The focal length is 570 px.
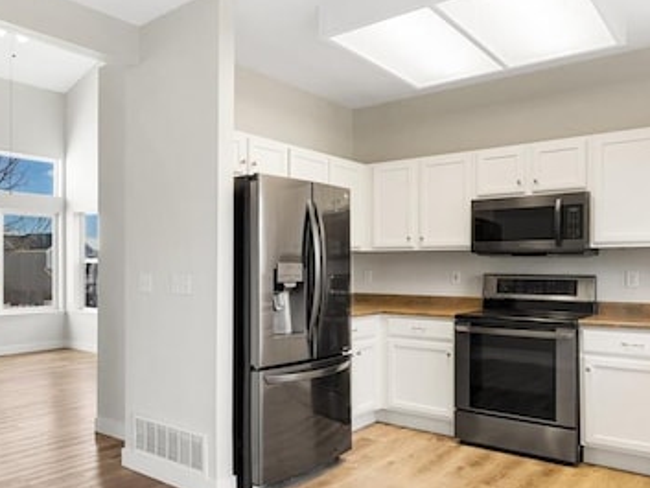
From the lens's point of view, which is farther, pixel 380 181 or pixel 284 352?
pixel 380 181

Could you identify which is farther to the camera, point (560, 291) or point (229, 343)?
point (560, 291)

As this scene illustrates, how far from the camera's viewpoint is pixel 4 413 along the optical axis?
4465 millimetres

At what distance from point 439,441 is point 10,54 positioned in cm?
667

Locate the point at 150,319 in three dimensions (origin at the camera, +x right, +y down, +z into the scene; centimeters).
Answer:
(-106, 46, 333)

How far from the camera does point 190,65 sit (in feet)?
10.5

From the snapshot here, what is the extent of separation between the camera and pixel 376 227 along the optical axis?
16.3 feet

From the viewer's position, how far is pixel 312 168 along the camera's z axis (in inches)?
171

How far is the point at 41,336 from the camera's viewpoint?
25.9ft

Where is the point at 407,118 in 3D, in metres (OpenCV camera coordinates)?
(0.68, -1.07, 5.24)

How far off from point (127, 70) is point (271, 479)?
261 cm

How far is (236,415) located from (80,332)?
5.98 metres

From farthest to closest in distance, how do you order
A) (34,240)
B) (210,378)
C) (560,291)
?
(34,240), (560,291), (210,378)

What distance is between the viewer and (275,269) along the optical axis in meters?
3.16

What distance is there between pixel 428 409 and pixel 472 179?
1.74 meters

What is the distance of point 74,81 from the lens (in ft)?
26.2

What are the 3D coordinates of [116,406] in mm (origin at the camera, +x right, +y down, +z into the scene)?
(-1532, 1193, 3980)

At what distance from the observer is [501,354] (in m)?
3.99

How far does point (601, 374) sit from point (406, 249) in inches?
65.7

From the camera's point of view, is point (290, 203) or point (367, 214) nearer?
point (290, 203)

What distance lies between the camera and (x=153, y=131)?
132 inches

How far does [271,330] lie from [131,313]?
954 mm

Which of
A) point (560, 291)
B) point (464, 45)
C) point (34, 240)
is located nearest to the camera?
point (464, 45)
